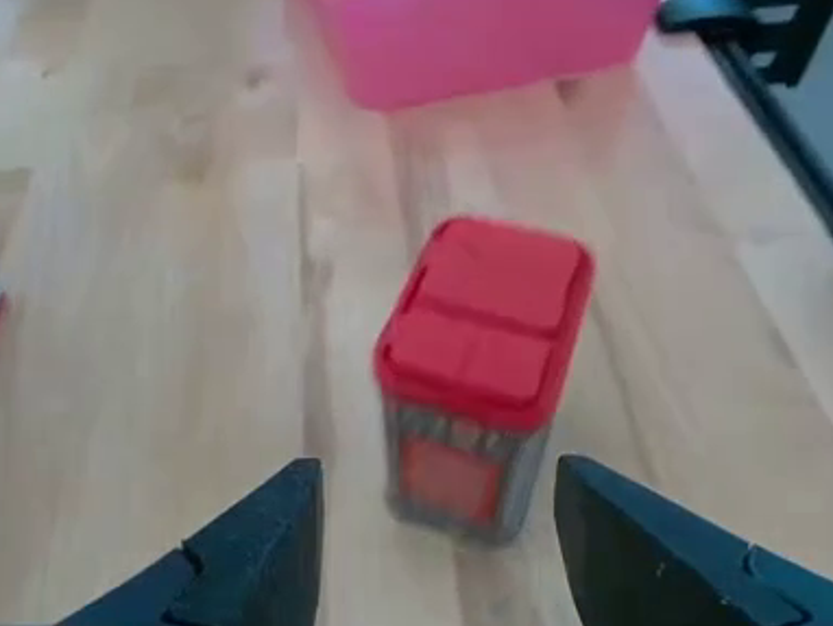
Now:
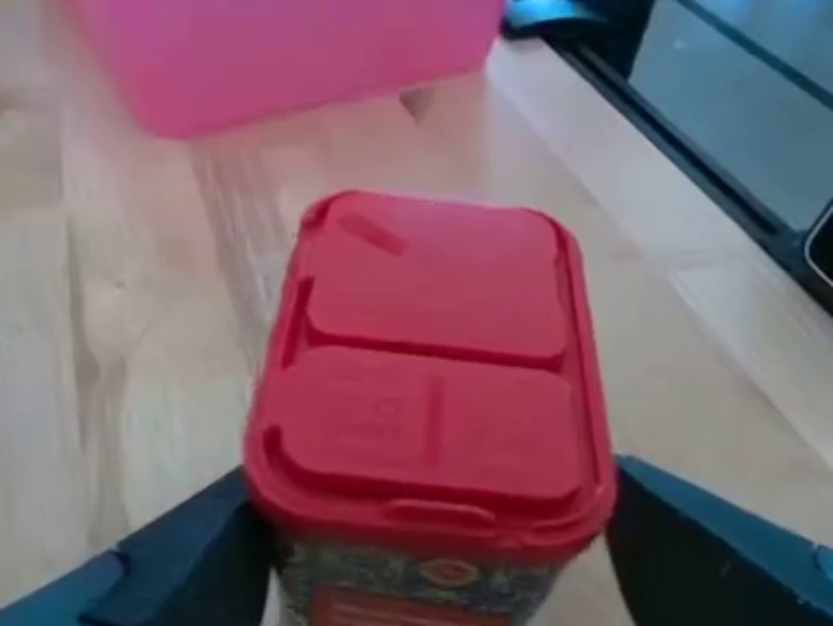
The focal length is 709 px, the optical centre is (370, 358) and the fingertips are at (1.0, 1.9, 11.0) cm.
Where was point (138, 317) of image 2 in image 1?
[342, 238]
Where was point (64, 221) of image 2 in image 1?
[297, 167]
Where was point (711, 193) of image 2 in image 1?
[803, 183]
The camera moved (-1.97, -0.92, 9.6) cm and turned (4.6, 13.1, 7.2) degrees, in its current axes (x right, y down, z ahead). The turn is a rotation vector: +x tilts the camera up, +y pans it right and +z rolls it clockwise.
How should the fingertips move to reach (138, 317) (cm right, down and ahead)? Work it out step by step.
Same point in image 1: (342, 238)
Lens distortion: small
Corrected for the turn = (342, 238) rotated by (-4.6, -13.1, -7.2) degrees = (165, 308)
Shift in x = 165 - 138 = 27 px
Pixels from centre = 165 - 370 = -205 px
Depth = (focal length * move right - pixels from centre * move ahead) / shift = (709 * (-1.97) - (-205) * 9.6) / 27 = (-1396.73 - (-1968)) / 27 = 571.27 / 27 = 21.2 cm
Right of the camera = (x - centre x) * depth / focal length = (138 - 370) * 21.2 / 709 = -6.9 cm
Down from the camera = (y - centre y) * depth / focal length = (317 - 358) * 21.2 / 709 = -1.2 cm
From the fingertips = (right, down, depth) - fingertips = (-6.9, -1.2, 21.2) - (1.0, 1.9, 11.0) = (-7.9, -3.1, 10.2) cm
Is that point where the fingertips would close? no
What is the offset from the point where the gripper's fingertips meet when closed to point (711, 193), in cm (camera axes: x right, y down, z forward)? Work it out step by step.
Same point in image 1: (803, 183)
Lens distortion: small
Corrected for the turn = (803, 183) rotated by (-4.6, -13.1, -7.2) degrees = (581, 219)
Shift in x = 581 - 711 = -130 px
Pixels from centre = 581 - 370 = 211 px
Depth = (focal length * move right - pixels from centre * move ahead) / shift = (709 * (-1.97) - 211 * 9.6) / (-130) = (-1396.73 - 2025.6) / (-130) = -3422.33 / (-130) = 26.3 cm
Right of the camera = (x - centre x) * depth / focal length = (711 - 370) * 26.3 / 709 = 12.6 cm
Down from the camera = (y - centre y) * depth / focal length = (193 - 358) * 26.3 / 709 = -6.1 cm
From the fingertips = (right, down, depth) - fingertips = (12.6, -6.1, 26.3) - (1.0, 1.9, 11.0) = (11.6, -8.0, 15.3) cm
Is that point where the fingertips would close? no
